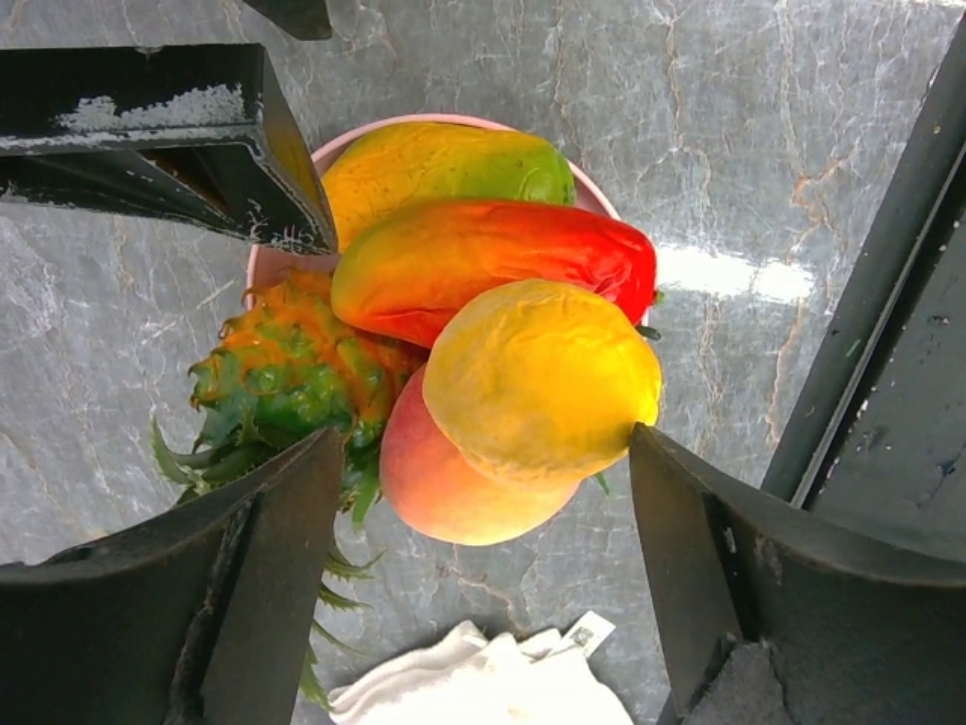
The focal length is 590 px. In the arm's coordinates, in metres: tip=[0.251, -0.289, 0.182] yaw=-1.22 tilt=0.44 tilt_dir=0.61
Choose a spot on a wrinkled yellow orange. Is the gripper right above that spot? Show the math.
Wrinkled yellow orange: at (541, 381)
Going straight down, the gripper lands at: (485, 438)
Error right in the image ≈ 0.014 m
Error up in the image ≈ 0.017 m
Image right, in the arm's axes = (cos(yaw), sin(yaw)) = (cos(-1.22), sin(-1.22)) = (0.344, -0.939)
Image up, in the arm's axes = (-sin(yaw), cos(yaw)) = (0.939, 0.344)
Move = error right * image right + error up * image up = 0.014 * (0.344, -0.939) + 0.017 * (0.939, 0.344) = (0.021, -0.007) m
Goal = tip + move = (0.251, -0.289) + (0.021, -0.007) = (0.272, -0.296) m
Distance to move = sqrt(0.021^2 + (-0.007)^2) = 0.022 m
Lined up (within 0.02 m)? 0.022 >= 0.02, so no
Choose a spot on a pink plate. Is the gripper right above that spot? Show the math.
Pink plate: at (266, 263)
Going straight down, the gripper lands at: (485, 438)
Error right in the image ≈ -0.127 m
Error up in the image ≈ 0.002 m
Image right, in the arm's axes = (cos(yaw), sin(yaw)) = (cos(-1.22), sin(-1.22)) = (0.344, -0.939)
Image up, in the arm's axes = (-sin(yaw), cos(yaw)) = (0.939, 0.344)
Move = error right * image right + error up * image up = -0.127 * (0.344, -0.939) + 0.002 * (0.939, 0.344) = (-0.042, 0.120) m
Goal = tip + move = (0.251, -0.289) + (-0.042, 0.120) = (0.209, -0.169) m
Distance to move = sqrt((-0.042)^2 + 0.120^2) = 0.127 m
Lined up (within 0.02 m)? 0.127 >= 0.02, so no
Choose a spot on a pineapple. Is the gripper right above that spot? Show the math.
Pineapple: at (290, 373)
Going straight down, the gripper lands at: (485, 438)
Error right in the image ≈ -0.082 m
Error up in the image ≈ -0.017 m (as if seen from straight overhead; perspective puts the point's pixel above the landing spot)
Image right, in the arm's axes = (cos(yaw), sin(yaw)) = (cos(-1.22), sin(-1.22)) = (0.344, -0.939)
Image up, in the arm's axes = (-sin(yaw), cos(yaw)) = (0.939, 0.344)
Move = error right * image right + error up * image up = -0.082 * (0.344, -0.939) + (-0.017) * (0.939, 0.344) = (-0.044, 0.071) m
Goal = tip + move = (0.251, -0.289) + (-0.044, 0.071) = (0.207, -0.218) m
Distance to move = sqrt((-0.044)^2 + 0.071^2) = 0.084 m
Lined up (within 0.02 m)? 0.084 >= 0.02, so no
